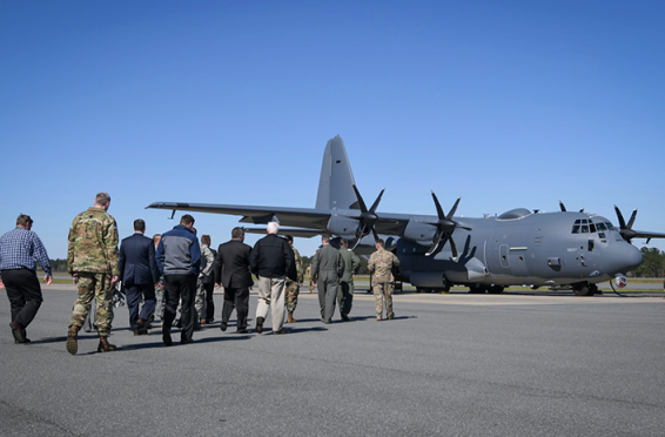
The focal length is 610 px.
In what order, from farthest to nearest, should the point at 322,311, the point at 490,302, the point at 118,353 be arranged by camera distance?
the point at 490,302, the point at 322,311, the point at 118,353

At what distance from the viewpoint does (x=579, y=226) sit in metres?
24.3

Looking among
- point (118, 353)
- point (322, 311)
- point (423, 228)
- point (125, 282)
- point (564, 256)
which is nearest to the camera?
point (118, 353)

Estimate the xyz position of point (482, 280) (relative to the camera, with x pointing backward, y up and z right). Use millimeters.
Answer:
(-28422, -2903, 7046)

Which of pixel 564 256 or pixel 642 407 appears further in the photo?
pixel 564 256

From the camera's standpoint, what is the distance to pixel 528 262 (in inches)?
1010

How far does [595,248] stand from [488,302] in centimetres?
596

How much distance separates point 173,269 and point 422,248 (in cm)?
2286

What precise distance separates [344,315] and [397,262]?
5.59 feet

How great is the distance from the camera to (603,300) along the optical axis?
2201cm

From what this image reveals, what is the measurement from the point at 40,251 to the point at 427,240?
22303mm

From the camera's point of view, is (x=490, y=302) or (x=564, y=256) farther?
(x=564, y=256)

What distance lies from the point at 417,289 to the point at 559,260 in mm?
10012

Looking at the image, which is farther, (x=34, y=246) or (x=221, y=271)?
(x=221, y=271)

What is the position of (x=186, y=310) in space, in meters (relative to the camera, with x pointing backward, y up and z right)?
(-9.32, -1.42, -2.25)

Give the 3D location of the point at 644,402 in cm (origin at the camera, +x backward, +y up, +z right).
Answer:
(-503, -153, 260)

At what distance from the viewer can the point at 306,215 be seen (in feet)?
93.0

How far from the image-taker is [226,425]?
14.1 ft

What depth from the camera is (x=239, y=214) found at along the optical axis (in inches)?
1098

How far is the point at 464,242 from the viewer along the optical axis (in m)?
28.9

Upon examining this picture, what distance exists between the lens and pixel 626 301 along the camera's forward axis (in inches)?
831

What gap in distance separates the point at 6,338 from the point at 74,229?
8.86ft

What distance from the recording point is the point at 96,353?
818cm
